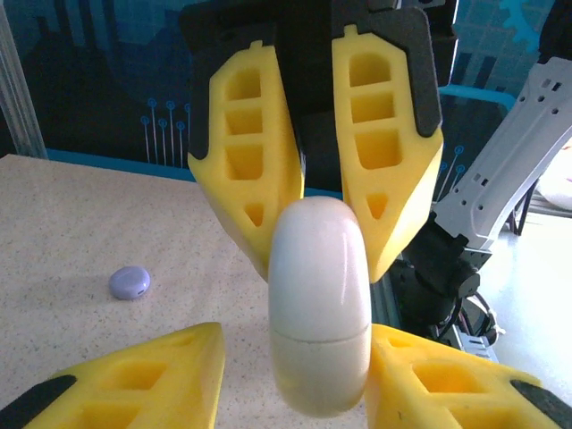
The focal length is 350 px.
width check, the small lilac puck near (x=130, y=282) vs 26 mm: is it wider Yes.
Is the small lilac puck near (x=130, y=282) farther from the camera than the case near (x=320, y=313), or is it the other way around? The small lilac puck, by depth.
